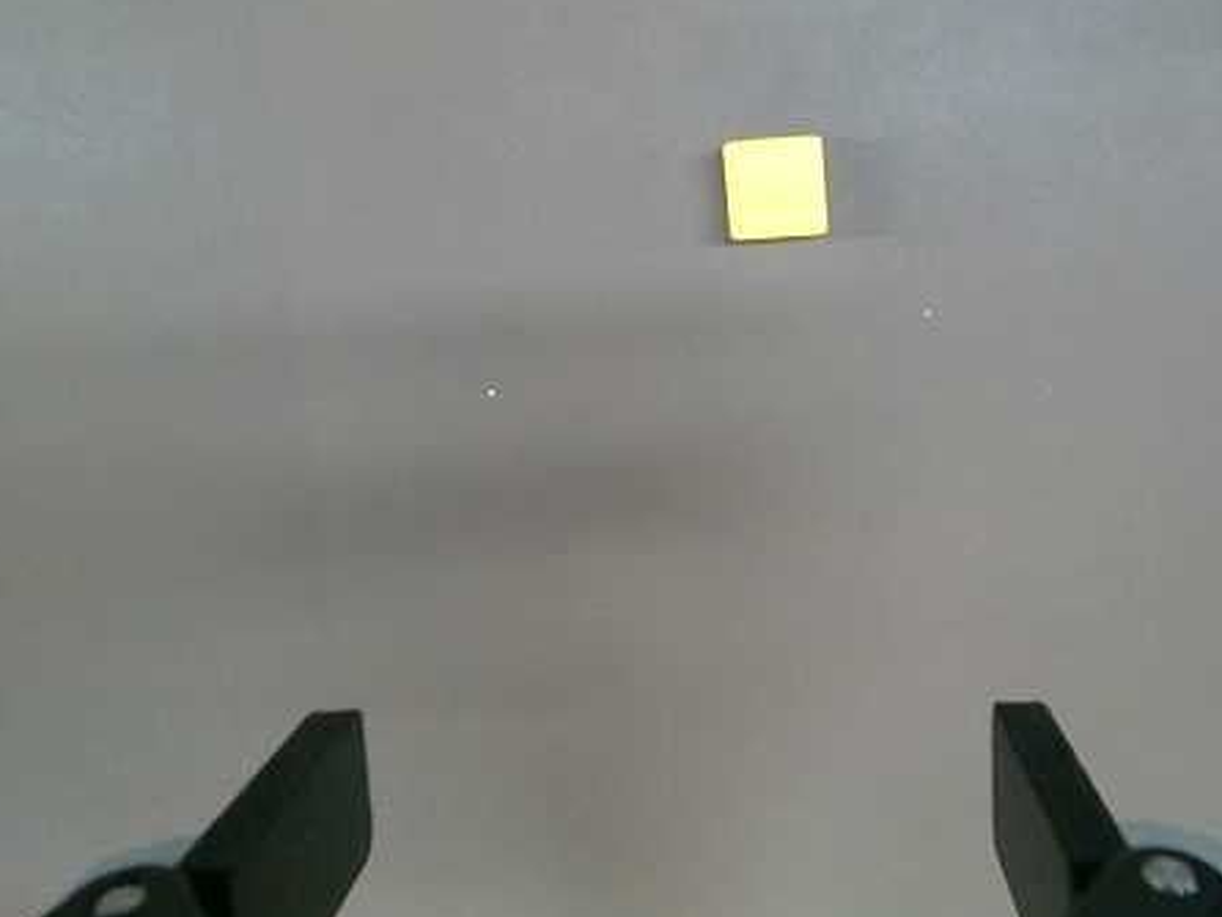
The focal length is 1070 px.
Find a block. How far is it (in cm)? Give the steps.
Pixel: (778, 196)
Edge pixels: (725, 192), (826, 184)
Apparent span = sqrt((826 - 725)**2 + (192 - 184)**2) = 101 px
Real span ~ 5.1 cm
Depth = focal length * real span / apparent span = 1070 * 5.1 / 101 = 54.0 cm
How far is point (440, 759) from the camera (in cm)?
62.8
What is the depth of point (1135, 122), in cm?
56.0
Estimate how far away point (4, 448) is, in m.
0.61
